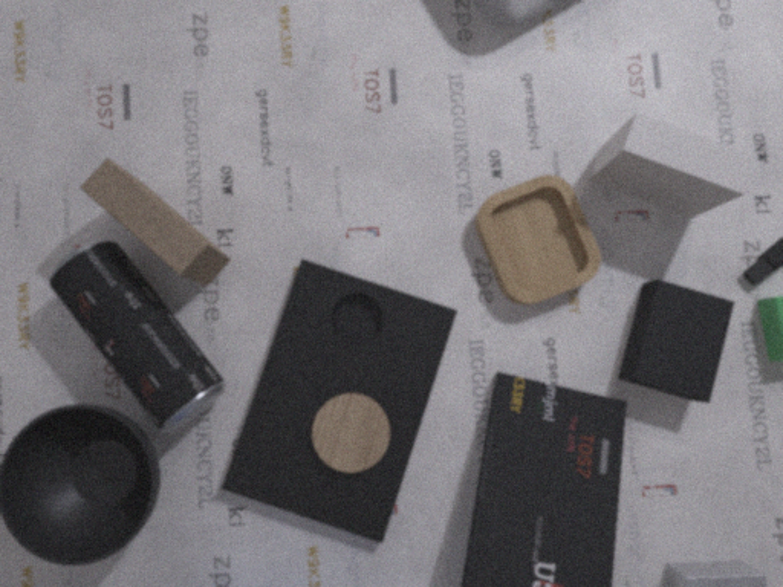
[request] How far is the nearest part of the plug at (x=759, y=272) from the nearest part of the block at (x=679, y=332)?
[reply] 3.0cm
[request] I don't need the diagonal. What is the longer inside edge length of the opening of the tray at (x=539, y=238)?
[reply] 6.7cm
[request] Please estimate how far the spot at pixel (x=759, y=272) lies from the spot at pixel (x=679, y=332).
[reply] 8.5cm
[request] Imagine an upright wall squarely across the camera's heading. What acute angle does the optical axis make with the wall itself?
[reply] 5 deg
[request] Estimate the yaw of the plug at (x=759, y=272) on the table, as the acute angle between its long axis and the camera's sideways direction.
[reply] 38 deg
